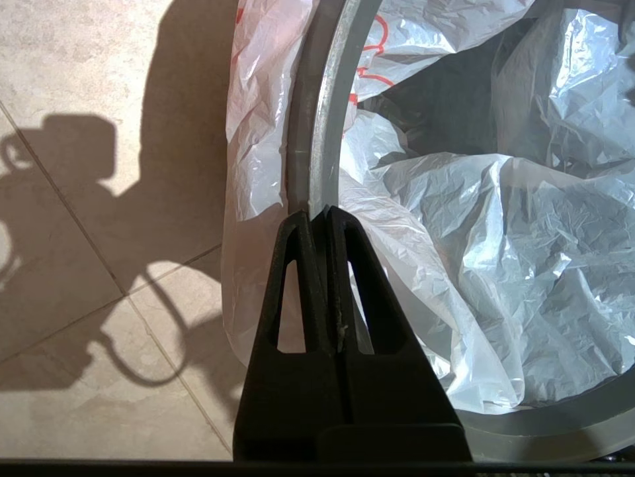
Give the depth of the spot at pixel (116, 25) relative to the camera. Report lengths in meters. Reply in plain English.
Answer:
Its depth is about 0.333 m.
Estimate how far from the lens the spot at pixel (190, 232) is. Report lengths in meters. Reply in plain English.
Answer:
That's 0.395 m.
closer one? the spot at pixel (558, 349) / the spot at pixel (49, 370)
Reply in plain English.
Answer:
The spot at pixel (558, 349), I think.
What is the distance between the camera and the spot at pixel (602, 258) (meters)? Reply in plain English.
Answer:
It's about 0.231 m away.
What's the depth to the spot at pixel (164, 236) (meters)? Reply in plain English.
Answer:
Close to 0.386 m.
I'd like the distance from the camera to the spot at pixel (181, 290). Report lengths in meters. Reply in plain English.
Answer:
The depth is 0.405 m.
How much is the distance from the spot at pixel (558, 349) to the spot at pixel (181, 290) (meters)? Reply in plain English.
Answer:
It's about 0.312 m.
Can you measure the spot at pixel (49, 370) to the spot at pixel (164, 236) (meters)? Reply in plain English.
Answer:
I get 0.166 m.
